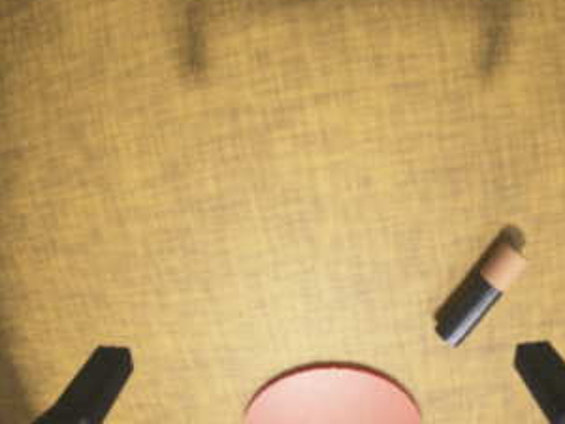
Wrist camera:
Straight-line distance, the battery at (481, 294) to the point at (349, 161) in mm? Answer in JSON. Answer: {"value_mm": 79}
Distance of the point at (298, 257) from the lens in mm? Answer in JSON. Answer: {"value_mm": 209}
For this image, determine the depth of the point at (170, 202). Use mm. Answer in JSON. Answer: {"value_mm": 208}
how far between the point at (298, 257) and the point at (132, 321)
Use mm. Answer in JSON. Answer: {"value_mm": 87}
